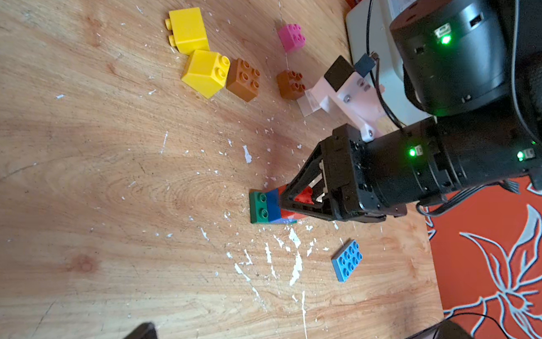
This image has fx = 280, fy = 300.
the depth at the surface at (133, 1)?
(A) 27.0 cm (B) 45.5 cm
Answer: (A) 27.0 cm
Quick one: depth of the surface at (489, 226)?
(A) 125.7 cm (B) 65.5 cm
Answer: (B) 65.5 cm
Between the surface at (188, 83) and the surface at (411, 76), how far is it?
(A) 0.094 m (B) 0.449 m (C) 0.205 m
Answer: (C) 0.205 m
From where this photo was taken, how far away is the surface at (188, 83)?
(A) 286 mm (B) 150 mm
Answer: (A) 286 mm
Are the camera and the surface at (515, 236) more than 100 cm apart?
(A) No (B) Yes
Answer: (A) No
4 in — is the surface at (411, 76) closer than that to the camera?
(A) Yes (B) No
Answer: (B) No
